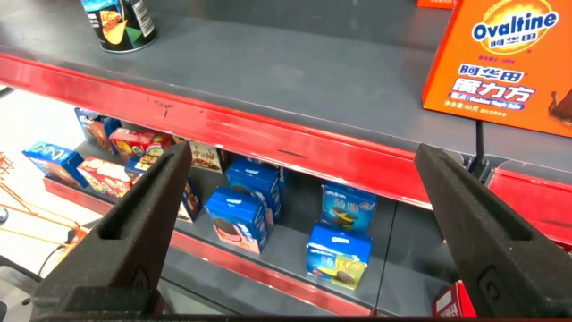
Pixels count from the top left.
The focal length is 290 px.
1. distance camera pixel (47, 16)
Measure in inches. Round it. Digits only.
17
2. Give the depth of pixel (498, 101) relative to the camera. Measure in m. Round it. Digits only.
0.22
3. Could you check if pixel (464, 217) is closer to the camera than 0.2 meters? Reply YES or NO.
YES.
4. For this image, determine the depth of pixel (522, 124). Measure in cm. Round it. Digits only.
22
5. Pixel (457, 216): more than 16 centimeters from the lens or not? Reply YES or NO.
NO.
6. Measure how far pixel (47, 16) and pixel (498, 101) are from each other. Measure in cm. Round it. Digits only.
56
